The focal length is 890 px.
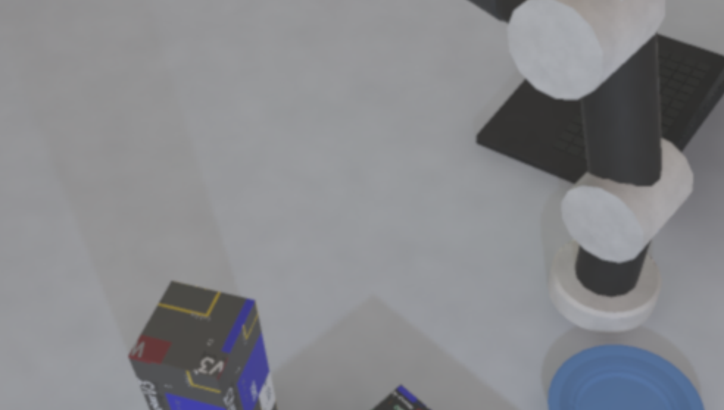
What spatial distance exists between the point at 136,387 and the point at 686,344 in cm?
57.7

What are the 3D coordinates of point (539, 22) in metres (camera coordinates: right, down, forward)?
(0.139, -0.142, 0.705)

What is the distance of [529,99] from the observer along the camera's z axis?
119.9cm

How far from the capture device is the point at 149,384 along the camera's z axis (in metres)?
0.72

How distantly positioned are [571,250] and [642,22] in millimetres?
334

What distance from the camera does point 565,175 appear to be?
3.606 feet

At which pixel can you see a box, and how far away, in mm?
(209, 387), 692 mm

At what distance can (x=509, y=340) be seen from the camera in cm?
94.5

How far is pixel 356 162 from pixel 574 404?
425 millimetres

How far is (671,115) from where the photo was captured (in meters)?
1.17

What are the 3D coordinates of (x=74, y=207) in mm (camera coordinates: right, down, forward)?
(-354, 4, 1103)

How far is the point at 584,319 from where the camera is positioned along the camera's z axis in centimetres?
93.7

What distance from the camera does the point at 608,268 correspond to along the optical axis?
2.971 feet

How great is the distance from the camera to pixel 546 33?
0.70m
